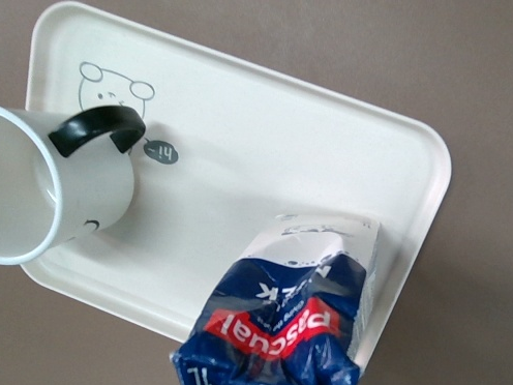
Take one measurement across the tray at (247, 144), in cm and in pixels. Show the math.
True span ≈ 22.3 cm
Edges: (162, 333), (255, 65)
Apparent span = √((255 − 162)² + (333 − 65)²) = 284 px
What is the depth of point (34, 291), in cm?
35.0
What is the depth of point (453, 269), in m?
0.288
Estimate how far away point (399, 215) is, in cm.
28.2
